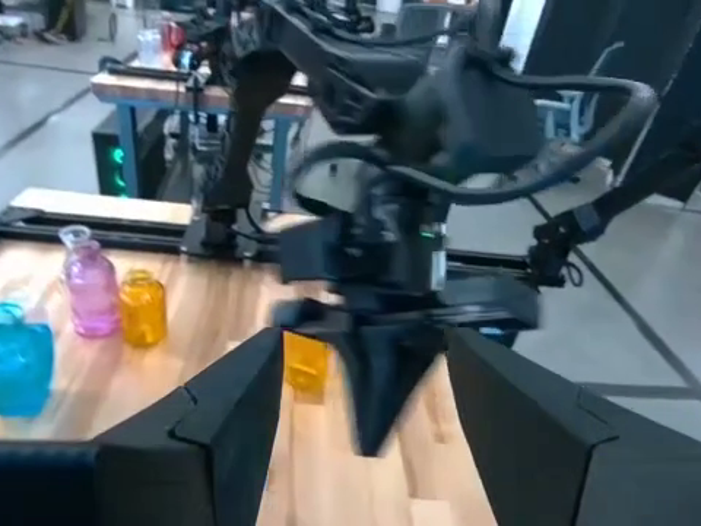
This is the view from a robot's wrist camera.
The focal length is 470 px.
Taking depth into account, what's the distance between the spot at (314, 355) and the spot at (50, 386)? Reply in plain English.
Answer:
Straight-line distance, the spot at (314, 355) to the spot at (50, 386): 12.3 inches.
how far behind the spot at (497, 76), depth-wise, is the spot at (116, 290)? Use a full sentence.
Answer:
The depth of the spot at (116, 290) exceeds that of the spot at (497, 76) by 13.9 inches.
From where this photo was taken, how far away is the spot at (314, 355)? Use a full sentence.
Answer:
The spot at (314, 355) sits 23.8 inches from the camera.
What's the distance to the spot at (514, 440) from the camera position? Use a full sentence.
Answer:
In this image, the depth of the spot at (514, 440) is roughly 3.1 inches.
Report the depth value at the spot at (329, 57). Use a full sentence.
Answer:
From where the picture was taken, the spot at (329, 57) is about 13.8 inches away.
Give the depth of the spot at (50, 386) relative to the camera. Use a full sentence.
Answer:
From the look of it, the spot at (50, 386) is 20.7 inches from the camera.
